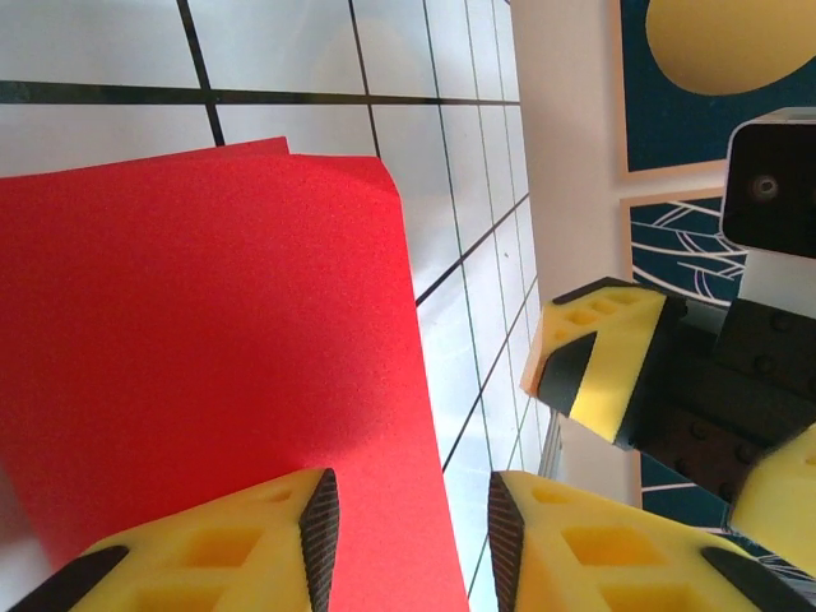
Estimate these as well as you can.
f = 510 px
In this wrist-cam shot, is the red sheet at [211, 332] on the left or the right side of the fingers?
left
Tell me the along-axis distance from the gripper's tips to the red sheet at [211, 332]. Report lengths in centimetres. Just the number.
1.0
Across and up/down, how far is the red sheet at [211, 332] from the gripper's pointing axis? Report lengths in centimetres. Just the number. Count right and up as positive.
(-3.7, 2.8)
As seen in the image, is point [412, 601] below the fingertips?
yes
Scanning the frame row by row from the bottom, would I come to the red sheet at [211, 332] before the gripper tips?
no
